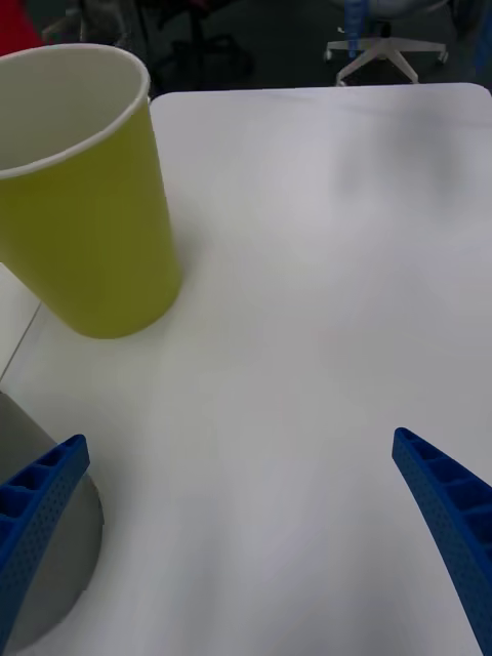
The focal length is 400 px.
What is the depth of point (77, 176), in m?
0.283
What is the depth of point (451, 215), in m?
0.511
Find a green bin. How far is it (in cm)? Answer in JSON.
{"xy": [91, 226], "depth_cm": 32.3}
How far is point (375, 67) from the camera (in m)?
2.352
